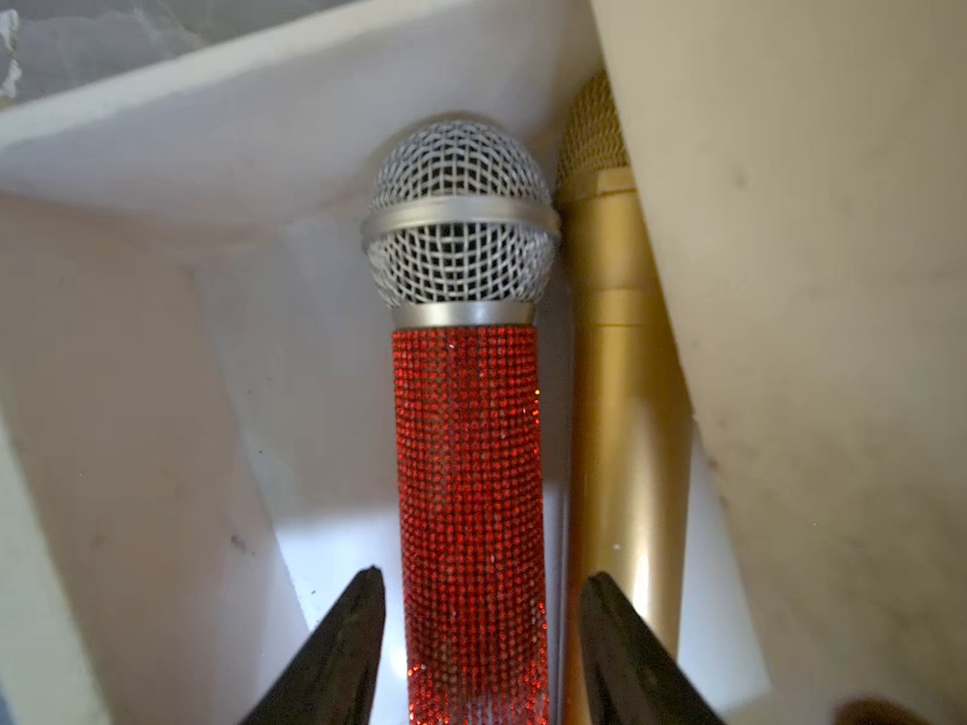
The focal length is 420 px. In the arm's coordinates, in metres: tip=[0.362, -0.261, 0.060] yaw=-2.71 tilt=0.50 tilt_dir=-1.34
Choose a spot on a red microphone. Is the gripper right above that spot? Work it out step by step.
Red microphone: pixel (470, 483)
Spot straight below the gripper: (476, 595)
Offset right in the picture ≈ -0.002 m
Offset up in the picture ≈ 0.025 m
Picture right, in the arm's axes = (cos(yaw), sin(yaw)) = (cos(-2.71), sin(-2.71)) = (-0.908, -0.418)
Picture up, in the arm's axes = (-sin(yaw), cos(yaw)) = (0.418, -0.908)
Move = offset right · picture right + offset up · picture up = -0.002 · (-0.908, -0.418) + 0.025 · (0.418, -0.908) = (0.012, -0.022) m
Goal = tip + move = (0.362, -0.261) + (0.012, -0.022) = (0.374, -0.283) m
Distance to move = √(0.012² + (-0.022)²) = 0.025 m
Lined up (within 0.02 m)? 0.025 ≥ 0.02, so no
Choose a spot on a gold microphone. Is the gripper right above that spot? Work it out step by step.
Gold microphone: pixel (618, 386)
Spot straight below the gripper: (476, 595)
Offset right in the picture ≈ 0.037 m
Offset up in the picture ≈ 0.045 m
Picture right, in the arm's axes = (cos(yaw), sin(yaw)) = (cos(-2.71), sin(-2.71)) = (-0.908, -0.418)
Picture up, in the arm's axes = (-sin(yaw), cos(yaw)) = (0.418, -0.908)
Move = offset right · picture right + offset up · picture up = 0.037 · (-0.908, -0.418) + 0.045 · (0.418, -0.908) = (-0.015, -0.056) m
Goal = tip + move = (0.362, -0.261) + (-0.015, -0.056) = (0.347, -0.317) m
Distance to move = √((-0.015)² + (-0.056)²) = 0.058 m
Lined up (within 0.02 m)? 0.058 ≥ 0.02, so no
